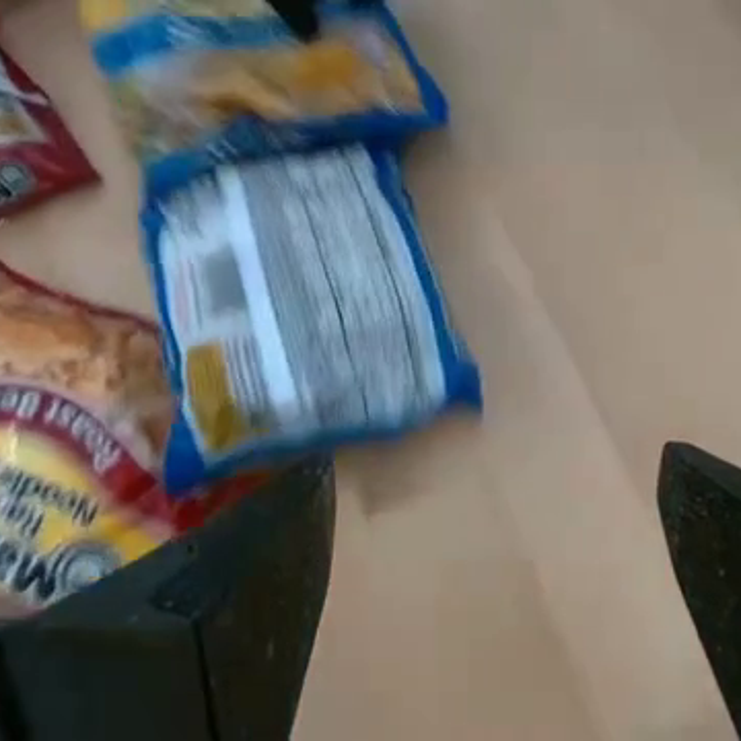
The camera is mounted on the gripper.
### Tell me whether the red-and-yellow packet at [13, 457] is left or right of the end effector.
My answer: left.

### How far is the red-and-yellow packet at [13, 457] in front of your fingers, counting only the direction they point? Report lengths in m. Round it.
0.10m along the approach axis.

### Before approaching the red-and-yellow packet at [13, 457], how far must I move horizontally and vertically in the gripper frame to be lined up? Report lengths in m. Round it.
Shift 0.15m left and 0.05m down.

